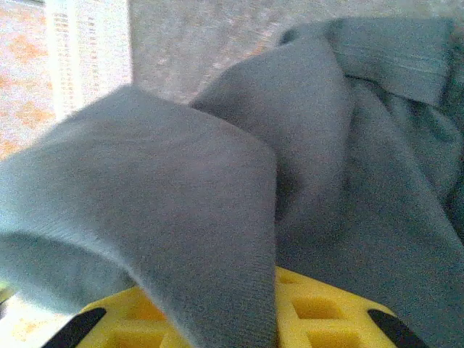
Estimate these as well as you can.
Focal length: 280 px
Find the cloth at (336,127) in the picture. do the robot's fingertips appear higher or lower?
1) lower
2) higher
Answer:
1
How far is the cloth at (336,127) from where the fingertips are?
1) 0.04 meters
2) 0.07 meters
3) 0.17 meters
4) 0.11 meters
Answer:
4
